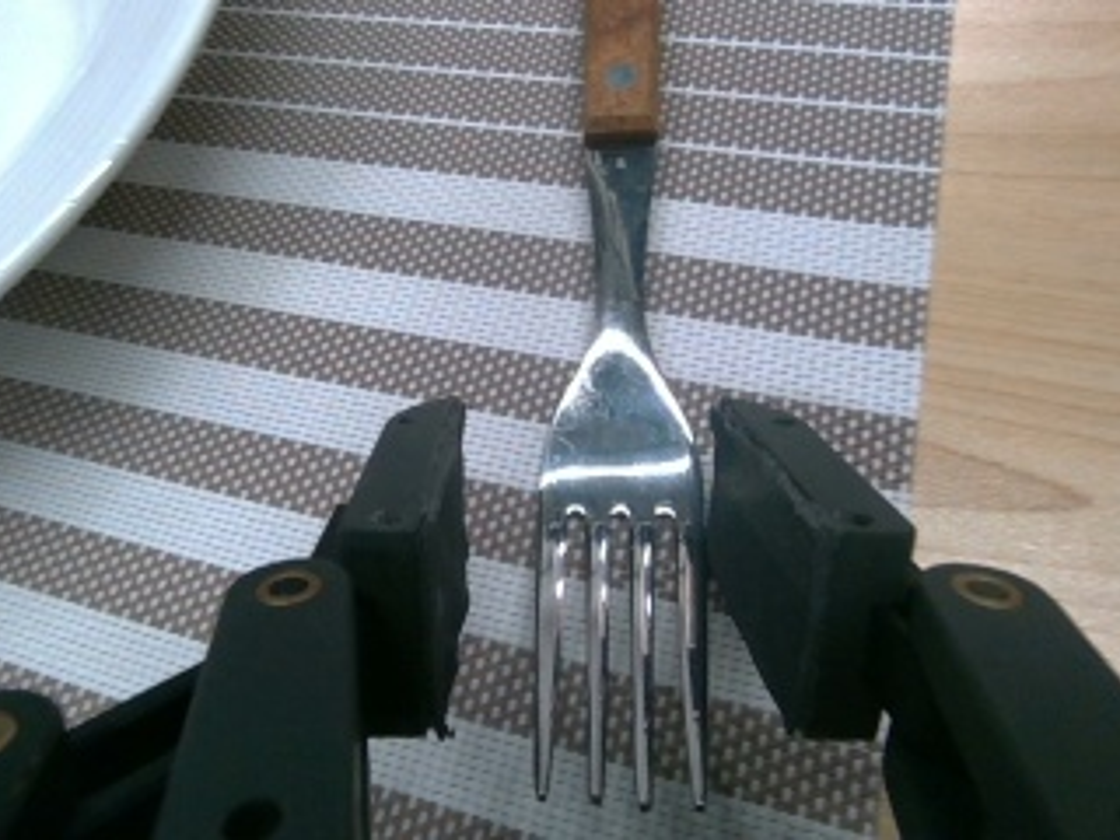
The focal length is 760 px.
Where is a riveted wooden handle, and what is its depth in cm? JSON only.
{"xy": [621, 120], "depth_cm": 13.1}
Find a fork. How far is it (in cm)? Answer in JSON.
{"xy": [621, 474], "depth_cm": 9.5}
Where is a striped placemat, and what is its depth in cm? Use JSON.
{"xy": [316, 271], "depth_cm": 13.8}
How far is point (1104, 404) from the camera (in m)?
0.110
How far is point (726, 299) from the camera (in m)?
0.124
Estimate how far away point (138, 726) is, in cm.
6.2
